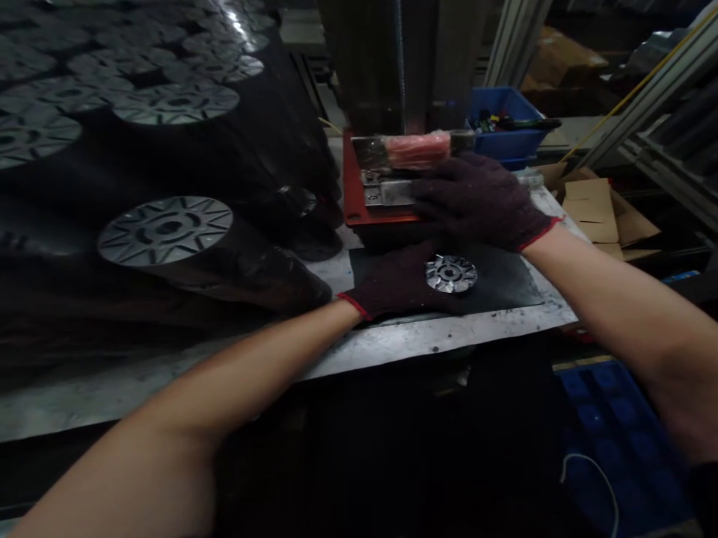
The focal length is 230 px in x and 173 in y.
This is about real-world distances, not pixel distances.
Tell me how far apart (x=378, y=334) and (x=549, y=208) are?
1.387ft

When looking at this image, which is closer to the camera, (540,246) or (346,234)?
(540,246)

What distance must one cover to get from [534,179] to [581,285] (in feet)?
1.04

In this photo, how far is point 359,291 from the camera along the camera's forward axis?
0.942 feet

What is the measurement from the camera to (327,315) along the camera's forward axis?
28.2 centimetres

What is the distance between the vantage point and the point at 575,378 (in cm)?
64.0

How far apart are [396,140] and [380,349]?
318 mm

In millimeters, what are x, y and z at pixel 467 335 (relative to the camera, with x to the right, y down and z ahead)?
(142, 118, 287)

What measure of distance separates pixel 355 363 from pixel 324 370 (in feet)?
0.12

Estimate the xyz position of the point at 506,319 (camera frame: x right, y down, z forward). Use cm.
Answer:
(20.0, 9.5, 28.4)

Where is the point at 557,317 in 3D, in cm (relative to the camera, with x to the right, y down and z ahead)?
(27.2, 9.2, 26.5)

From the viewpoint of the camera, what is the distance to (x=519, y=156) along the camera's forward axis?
0.35 m

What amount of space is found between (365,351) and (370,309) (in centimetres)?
8.2

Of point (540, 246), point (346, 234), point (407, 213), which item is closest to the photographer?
point (540, 246)

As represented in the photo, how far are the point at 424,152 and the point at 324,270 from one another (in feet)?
0.84

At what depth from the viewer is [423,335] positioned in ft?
0.99

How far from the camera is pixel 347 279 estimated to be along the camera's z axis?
14.87 inches

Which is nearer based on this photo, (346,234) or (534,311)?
(534,311)

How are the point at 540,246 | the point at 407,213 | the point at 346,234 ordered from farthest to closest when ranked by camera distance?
the point at 346,234
the point at 407,213
the point at 540,246

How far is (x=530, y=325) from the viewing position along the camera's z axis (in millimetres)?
272

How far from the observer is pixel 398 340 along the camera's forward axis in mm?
307

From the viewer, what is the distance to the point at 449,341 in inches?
11.33
